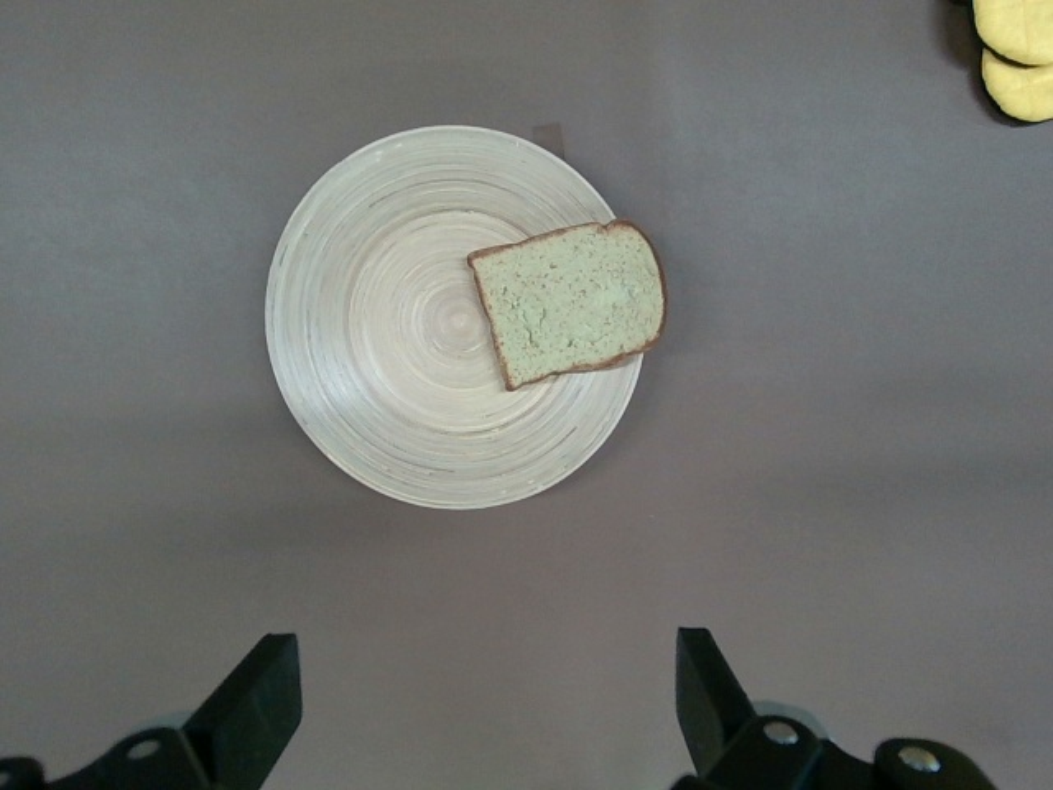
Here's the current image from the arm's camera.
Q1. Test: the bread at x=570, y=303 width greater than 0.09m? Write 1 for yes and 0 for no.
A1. 1

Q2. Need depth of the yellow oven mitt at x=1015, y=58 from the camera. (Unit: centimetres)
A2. Maybe 48.4cm.

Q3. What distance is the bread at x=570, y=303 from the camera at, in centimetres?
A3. About 49.6cm.

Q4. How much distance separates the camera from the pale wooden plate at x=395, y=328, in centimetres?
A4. Approximately 53.3cm.

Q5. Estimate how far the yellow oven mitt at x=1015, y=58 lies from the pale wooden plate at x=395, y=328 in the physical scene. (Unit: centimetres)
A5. Just about 52.5cm.

